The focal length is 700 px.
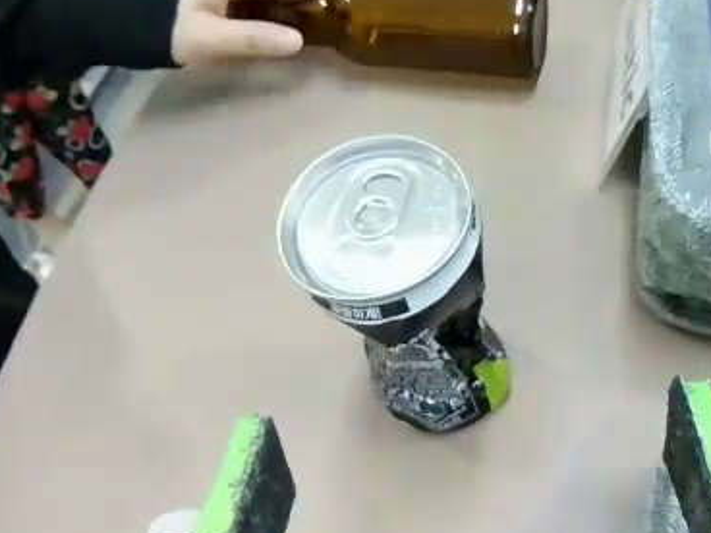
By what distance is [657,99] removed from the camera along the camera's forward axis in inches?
9.17

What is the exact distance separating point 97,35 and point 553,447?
1.127 ft

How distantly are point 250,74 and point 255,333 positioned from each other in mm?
184

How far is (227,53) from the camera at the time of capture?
389mm

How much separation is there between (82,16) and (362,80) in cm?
18.0

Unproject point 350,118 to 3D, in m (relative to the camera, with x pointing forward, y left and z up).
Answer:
(0.386, 0.004, 0.082)

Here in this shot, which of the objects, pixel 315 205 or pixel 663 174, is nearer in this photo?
pixel 315 205

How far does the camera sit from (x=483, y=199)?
1.098ft

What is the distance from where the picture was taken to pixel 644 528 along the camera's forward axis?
23.8 centimetres

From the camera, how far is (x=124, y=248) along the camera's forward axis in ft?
1.241

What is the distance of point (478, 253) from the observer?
0.615 ft

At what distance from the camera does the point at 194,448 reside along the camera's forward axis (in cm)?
30.3

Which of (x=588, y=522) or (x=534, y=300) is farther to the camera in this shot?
(x=534, y=300)

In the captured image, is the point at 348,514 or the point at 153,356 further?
the point at 153,356

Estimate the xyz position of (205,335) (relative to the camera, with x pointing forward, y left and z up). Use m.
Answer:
(0.334, 0.073, -0.033)

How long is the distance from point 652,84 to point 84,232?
316 mm

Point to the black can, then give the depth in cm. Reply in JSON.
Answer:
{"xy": [387, 257], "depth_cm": 17.9}

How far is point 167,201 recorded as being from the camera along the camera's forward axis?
38.9 cm
